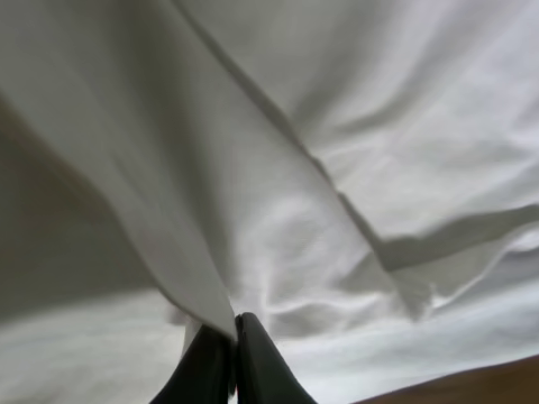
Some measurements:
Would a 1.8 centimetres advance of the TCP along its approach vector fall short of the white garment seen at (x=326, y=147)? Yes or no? yes
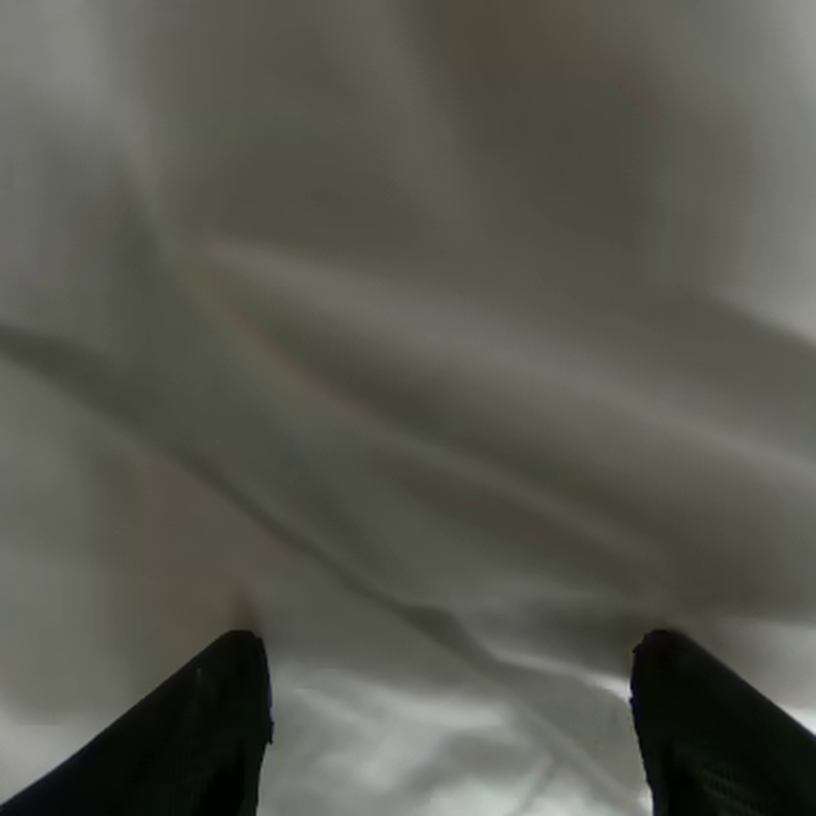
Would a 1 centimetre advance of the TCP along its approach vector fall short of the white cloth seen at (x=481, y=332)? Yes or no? yes
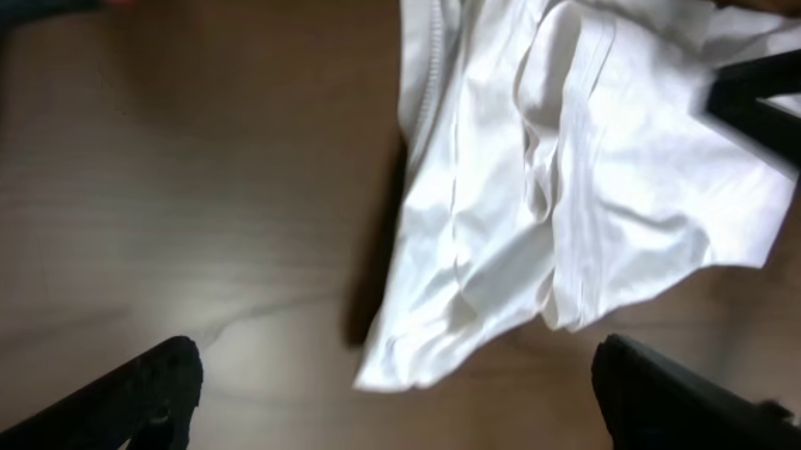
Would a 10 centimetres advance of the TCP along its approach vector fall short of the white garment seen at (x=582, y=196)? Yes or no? yes
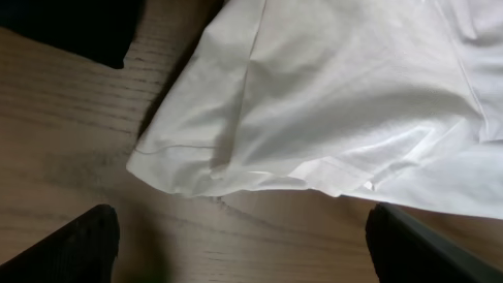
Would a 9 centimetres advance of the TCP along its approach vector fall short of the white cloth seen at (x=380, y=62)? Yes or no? yes
